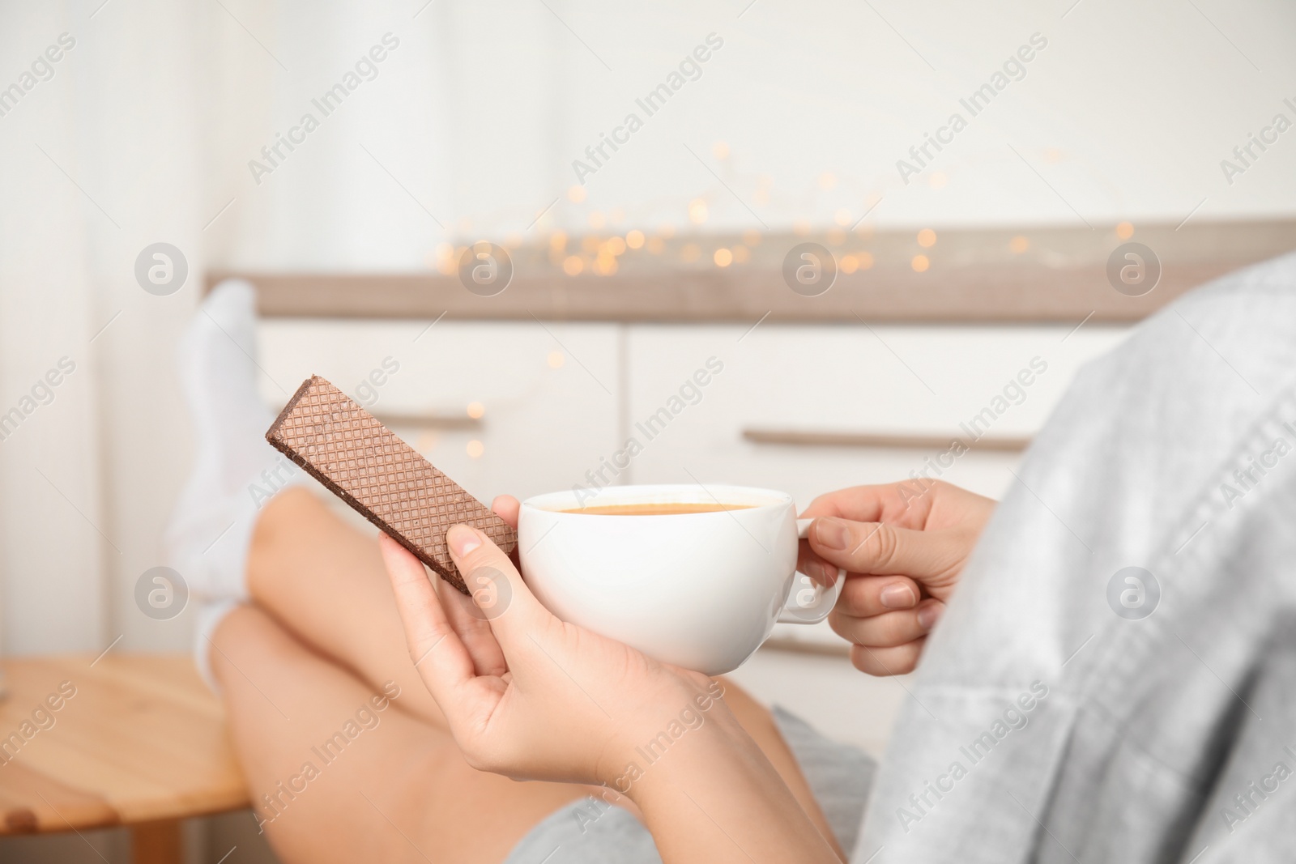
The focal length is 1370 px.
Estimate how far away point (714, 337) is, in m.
1.01
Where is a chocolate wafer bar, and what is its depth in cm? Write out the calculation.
Position in the image: (380, 474)
Opposite edges: (287, 404), (512, 552)
Size in the image = √((512 - 287)² + (552 - 404)²) = 269 px
Real size ≈ 10.0 cm
Depth = focal length × real size / size in the image = 1370 × 10.0 / 269 = 50.9 cm
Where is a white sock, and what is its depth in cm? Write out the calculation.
Position in the image: (223, 446)
Opposite edges: (218, 596), (231, 280)
Size in the image = √((231 - 218)² + (596 - 280)²) = 316 px
Real size ≈ 21.9 cm
Depth = focal length × real size / size in the image = 1370 × 21.9 / 316 = 94.9 cm
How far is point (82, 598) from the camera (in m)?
1.01
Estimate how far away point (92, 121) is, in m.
1.08
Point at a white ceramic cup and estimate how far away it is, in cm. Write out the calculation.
Position in the image: (673, 570)
Opposite edges: (517, 546), (839, 591)
Size in the image = √((839 - 517)² + (591 - 546)²) = 325 px
Real size ≈ 12.0 cm
Depth = focal length × real size / size in the image = 1370 × 12.0 / 325 = 50.6 cm
